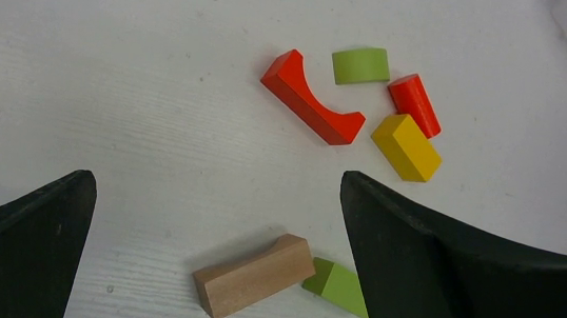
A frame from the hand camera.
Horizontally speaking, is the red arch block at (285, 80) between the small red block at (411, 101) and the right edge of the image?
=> no
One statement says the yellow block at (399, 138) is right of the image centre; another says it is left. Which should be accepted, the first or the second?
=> the first
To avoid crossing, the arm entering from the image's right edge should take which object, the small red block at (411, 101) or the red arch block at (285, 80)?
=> the small red block
